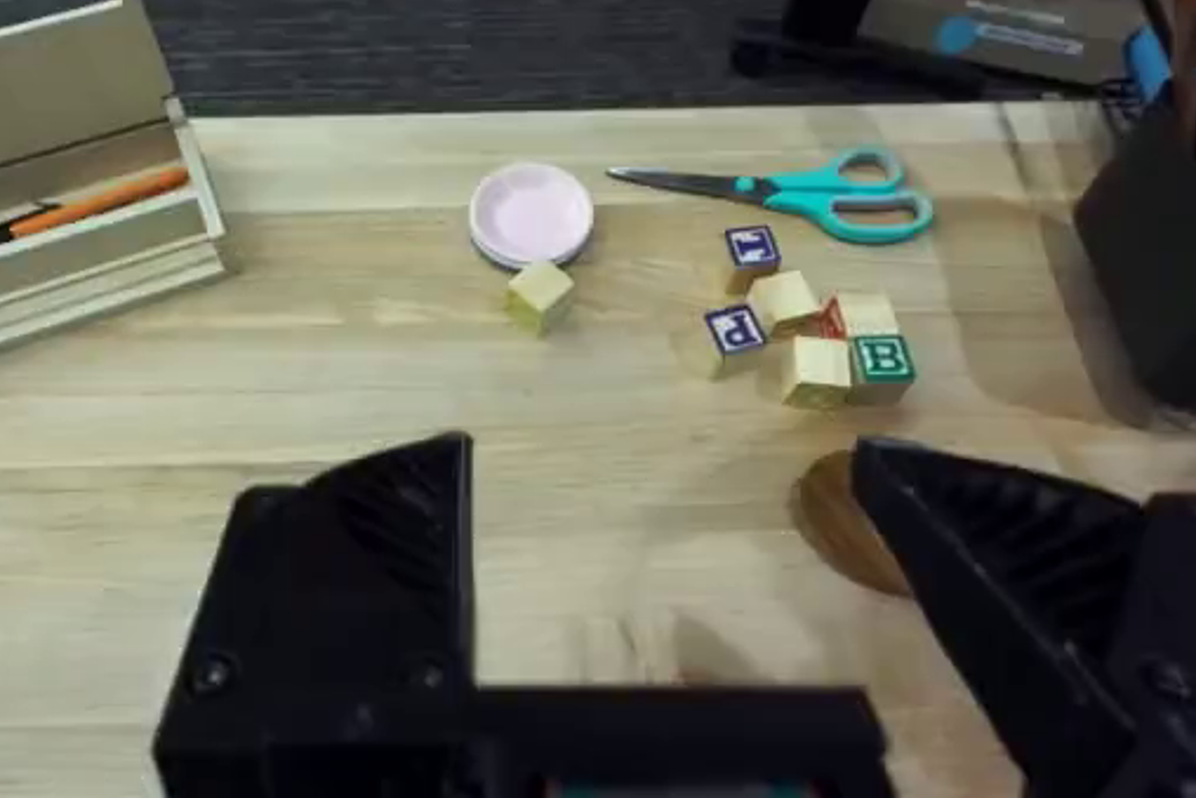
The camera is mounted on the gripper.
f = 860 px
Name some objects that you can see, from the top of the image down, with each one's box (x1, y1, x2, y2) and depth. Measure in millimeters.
1. teal scissors: [607, 148, 935, 245]; 568 mm
2. pink bowl: [469, 162, 593, 268]; 572 mm
3. orange pen: [9, 167, 188, 238]; 577 mm
4. wooden letter block: [720, 226, 782, 297]; 523 mm
5. wooden letter block: [504, 261, 574, 337]; 510 mm
6. wooden letter block: [746, 271, 819, 339]; 505 mm
7. wooden letter block: [815, 292, 899, 339]; 500 mm
8. wooden letter block: [673, 304, 768, 379]; 493 mm
9. wooden letter block: [848, 334, 916, 405]; 483 mm
10. wooden letter block: [782, 337, 852, 410]; 481 mm
11. round wooden coaster: [791, 450, 911, 598]; 449 mm

